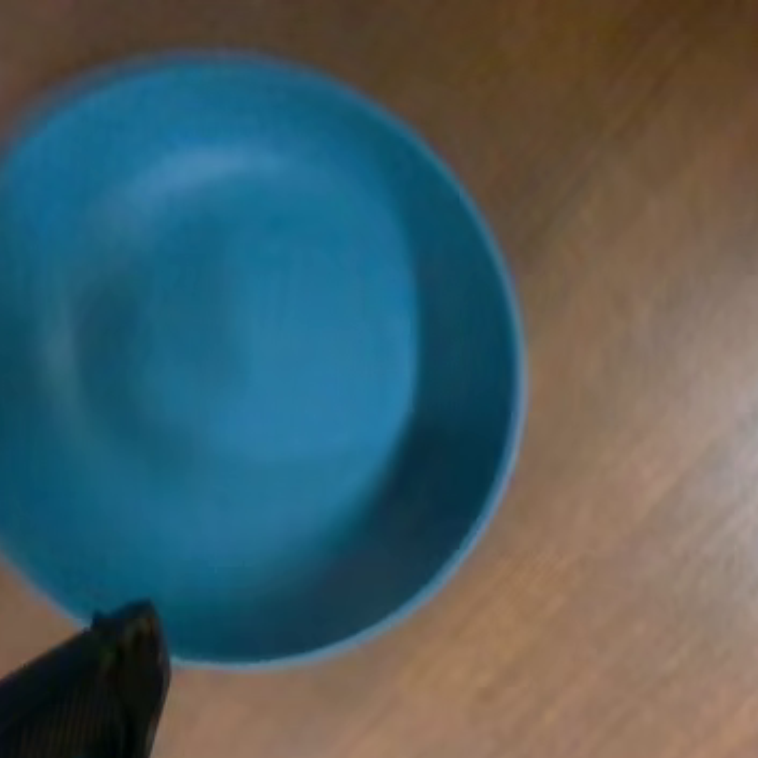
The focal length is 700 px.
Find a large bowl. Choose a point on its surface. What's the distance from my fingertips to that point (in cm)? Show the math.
Where the fingertips would meet: at (451, 639), depth ≈ 9.5 cm
Large bowl: at (224, 394), depth ≈ 27.1 cm
Ahead = object depth − fingertip depth = 27.1 − 9.5 = 17.6 cm
Right of the fingertips ≈ -8.9 cm
Down from the fingertips ≈ -3.1 cm
Total distance = √(ahead² + right² + down²) = √(17.6² + (-8.9)² + (-3.1)²) = 20.0 cm
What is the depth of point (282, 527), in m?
0.274
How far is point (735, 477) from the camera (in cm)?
26.2
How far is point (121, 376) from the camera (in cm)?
27.1
